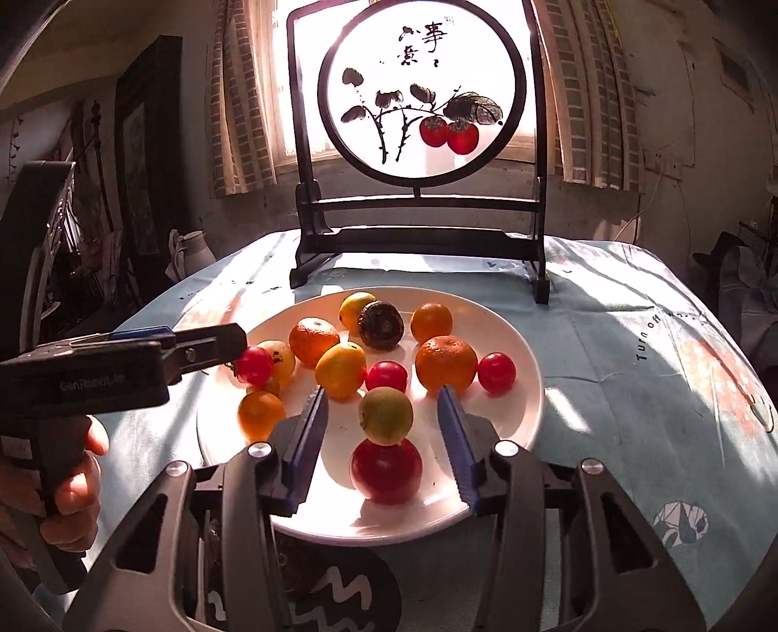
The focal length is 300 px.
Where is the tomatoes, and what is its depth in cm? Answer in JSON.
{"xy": [387, 470], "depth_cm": 13.2}
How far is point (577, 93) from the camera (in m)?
0.49
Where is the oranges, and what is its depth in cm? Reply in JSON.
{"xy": [446, 363], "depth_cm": 19.9}
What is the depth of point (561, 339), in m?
0.26
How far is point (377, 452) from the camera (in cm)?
13.8
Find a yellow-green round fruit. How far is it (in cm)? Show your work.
Location: (385, 416)
Opposite edges: (359, 416), (413, 416)
Apparent size = 413 - 359 = 54 px
Real size ≈ 2.5 cm
Distance = focal length * real size / apparent size = 300 * 2.5 / 54 = 13.9 cm
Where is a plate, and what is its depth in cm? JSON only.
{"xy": [525, 389], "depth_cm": 18.4}
